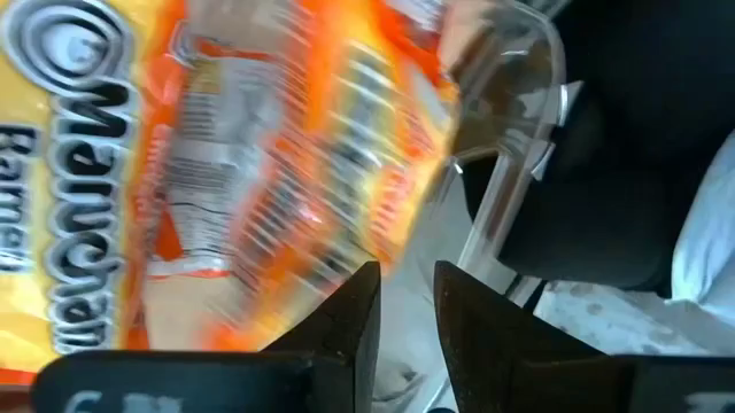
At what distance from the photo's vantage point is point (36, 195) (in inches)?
3.90

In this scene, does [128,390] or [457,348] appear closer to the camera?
[128,390]

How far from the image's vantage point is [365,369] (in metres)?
0.072

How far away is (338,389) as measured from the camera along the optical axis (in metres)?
0.047

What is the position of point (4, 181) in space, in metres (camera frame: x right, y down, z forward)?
(-0.094, -0.007, 0.094)

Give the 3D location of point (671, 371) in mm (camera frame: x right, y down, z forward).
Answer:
(28, 15, 35)

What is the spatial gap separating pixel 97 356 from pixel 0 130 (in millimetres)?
91

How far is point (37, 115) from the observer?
0.092 metres

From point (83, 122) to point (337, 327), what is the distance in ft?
0.292

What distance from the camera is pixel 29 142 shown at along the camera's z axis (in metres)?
0.094

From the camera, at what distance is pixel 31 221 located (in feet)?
0.332

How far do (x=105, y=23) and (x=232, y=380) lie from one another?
0.100 m

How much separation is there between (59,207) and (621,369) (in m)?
0.131

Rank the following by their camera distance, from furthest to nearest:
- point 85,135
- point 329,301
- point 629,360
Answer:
point 85,135 → point 329,301 → point 629,360

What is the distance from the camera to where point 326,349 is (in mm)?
59

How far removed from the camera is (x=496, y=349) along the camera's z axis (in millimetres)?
63

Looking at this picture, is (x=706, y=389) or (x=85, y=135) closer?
(x=706, y=389)

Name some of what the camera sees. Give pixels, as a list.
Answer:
- tub wall (517,161)
- orange packet (230,172)
